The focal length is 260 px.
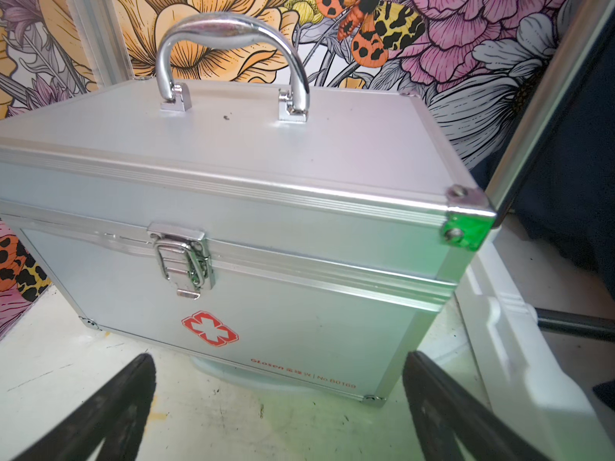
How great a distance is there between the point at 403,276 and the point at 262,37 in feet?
0.418

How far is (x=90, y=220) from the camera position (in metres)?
0.117

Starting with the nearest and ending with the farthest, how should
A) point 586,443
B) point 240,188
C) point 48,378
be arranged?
point 240,188, point 586,443, point 48,378

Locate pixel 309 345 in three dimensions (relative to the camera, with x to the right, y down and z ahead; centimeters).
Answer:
(0.0, 6.0, 14.8)

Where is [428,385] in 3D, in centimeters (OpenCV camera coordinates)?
(3.8, 4.6, 8.8)

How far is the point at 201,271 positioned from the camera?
4.86 inches

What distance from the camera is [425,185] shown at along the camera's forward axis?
10.3 cm

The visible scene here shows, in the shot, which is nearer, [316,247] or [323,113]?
[316,247]

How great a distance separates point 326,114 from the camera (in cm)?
16.0

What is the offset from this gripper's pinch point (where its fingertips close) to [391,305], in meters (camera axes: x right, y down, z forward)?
(0.045, -0.017, 0.022)

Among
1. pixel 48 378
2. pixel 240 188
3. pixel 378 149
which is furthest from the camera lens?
pixel 48 378

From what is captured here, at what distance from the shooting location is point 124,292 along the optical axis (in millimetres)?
149

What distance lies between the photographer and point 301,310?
0.130 metres

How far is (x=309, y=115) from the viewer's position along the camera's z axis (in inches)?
6.21

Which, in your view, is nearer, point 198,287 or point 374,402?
point 198,287

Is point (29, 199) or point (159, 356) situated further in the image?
point (159, 356)

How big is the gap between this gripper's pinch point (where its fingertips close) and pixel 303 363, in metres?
0.070

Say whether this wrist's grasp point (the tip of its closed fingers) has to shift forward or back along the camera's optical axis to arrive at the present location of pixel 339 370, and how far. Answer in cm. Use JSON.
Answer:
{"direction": "forward", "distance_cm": 6.2}

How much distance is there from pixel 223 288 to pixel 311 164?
0.073 meters

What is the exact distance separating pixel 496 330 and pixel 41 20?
0.525 metres

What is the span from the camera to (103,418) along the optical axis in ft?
0.214

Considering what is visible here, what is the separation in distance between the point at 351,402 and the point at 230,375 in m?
0.091

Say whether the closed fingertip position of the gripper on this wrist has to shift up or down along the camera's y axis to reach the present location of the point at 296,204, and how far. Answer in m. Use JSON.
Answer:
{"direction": "up", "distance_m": 0.057}

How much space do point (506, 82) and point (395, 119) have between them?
343 millimetres

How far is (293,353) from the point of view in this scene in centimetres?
15.6

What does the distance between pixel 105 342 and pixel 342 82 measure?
40.5 cm

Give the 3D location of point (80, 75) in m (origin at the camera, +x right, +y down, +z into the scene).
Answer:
(-0.301, -0.193, 0.308)
